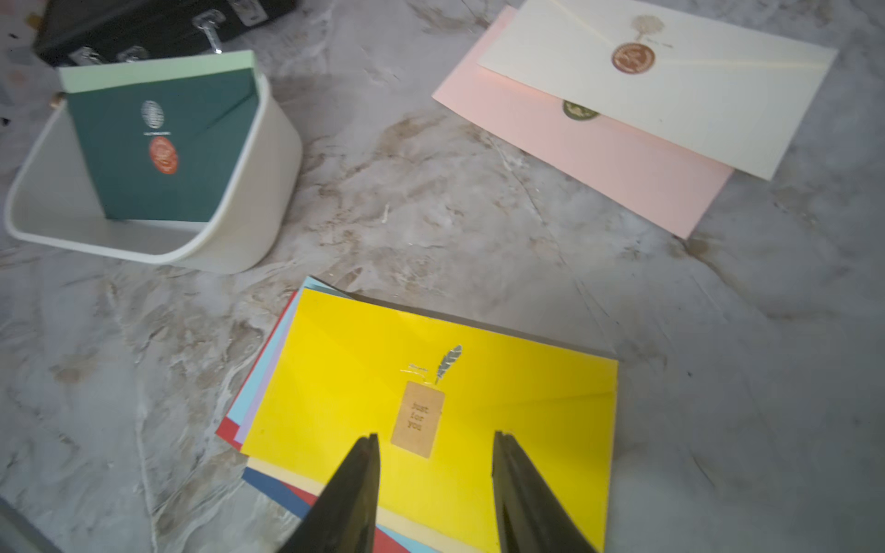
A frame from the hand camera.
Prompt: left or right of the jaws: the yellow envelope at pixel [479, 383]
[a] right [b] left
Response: [a] right

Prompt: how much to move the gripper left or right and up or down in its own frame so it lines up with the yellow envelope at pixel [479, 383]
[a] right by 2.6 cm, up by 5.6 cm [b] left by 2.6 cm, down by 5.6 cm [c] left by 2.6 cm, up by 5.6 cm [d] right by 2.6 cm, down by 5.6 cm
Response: [d] right by 2.6 cm, down by 5.6 cm

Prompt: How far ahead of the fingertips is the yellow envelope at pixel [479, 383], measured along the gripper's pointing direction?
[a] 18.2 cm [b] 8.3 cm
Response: [b] 8.3 cm

